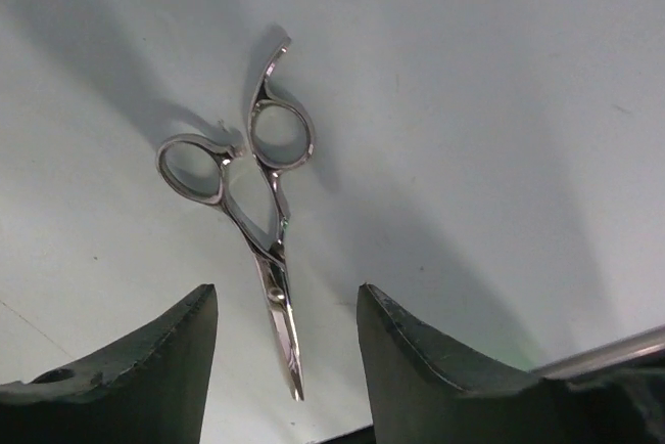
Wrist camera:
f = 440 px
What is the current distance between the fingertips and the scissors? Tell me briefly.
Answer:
Roughly 3.6 cm.
